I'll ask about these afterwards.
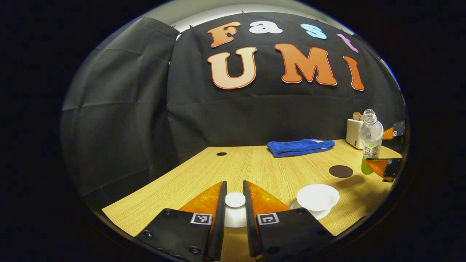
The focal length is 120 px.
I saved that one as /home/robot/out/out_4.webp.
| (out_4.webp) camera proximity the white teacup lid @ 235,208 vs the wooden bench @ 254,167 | white teacup lid |
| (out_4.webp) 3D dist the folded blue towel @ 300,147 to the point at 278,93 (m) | 0.356 |
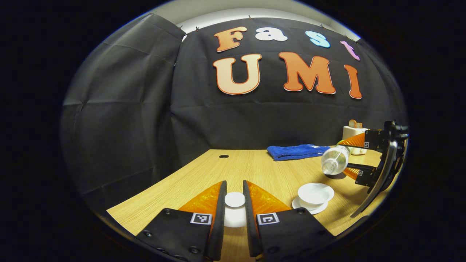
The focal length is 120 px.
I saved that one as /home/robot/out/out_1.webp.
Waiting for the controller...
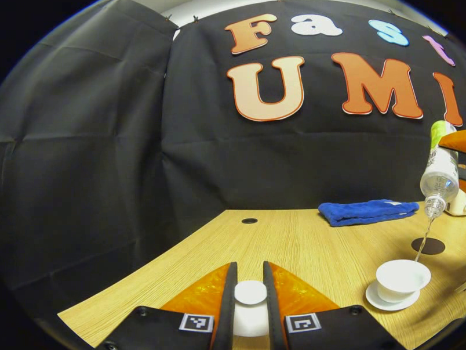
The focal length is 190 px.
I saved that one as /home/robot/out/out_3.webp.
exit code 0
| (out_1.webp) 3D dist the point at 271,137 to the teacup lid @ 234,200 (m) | 0.656 |
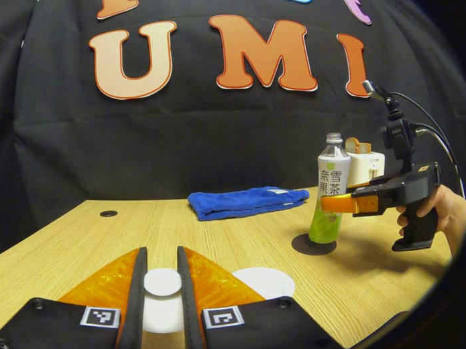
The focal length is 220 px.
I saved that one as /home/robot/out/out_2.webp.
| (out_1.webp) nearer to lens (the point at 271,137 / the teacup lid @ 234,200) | teacup lid @ 234,200 |
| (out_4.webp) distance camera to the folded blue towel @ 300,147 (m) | 0.505 |
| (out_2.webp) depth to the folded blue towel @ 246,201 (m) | 0.639 |
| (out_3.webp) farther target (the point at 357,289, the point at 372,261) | point at 372,261 |
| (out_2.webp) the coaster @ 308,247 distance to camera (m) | 0.409 |
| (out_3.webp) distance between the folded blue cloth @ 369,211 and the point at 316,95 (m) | 0.517 |
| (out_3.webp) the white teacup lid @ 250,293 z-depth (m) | 0.093 |
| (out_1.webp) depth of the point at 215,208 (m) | 0.081 |
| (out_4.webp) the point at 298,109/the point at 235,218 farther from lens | point at 298,109 |
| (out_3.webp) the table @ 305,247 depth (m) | 0.392 |
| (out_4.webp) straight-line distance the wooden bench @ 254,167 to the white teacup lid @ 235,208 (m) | 0.371 |
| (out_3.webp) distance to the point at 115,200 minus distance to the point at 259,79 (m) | -0.191 |
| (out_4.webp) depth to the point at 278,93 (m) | 0.595 |
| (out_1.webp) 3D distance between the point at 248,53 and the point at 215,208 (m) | 0.882 |
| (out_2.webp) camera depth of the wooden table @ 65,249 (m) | 0.319 |
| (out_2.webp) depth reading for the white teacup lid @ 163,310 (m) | 0.082 |
